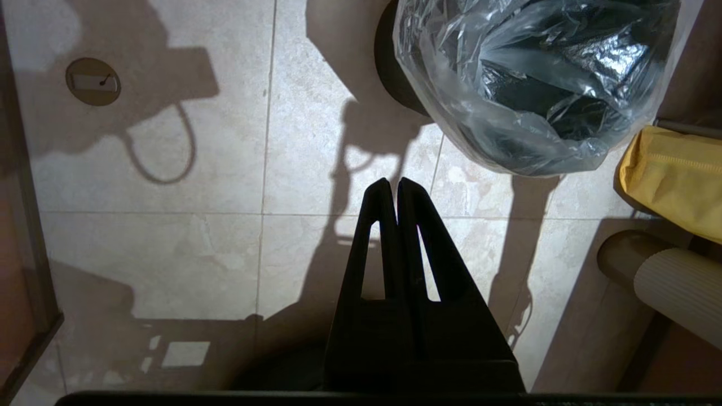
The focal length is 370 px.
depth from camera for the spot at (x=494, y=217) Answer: 76.1cm
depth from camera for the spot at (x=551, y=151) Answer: 33.2cm
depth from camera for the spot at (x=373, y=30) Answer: 55.6cm
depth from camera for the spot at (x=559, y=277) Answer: 89.4cm
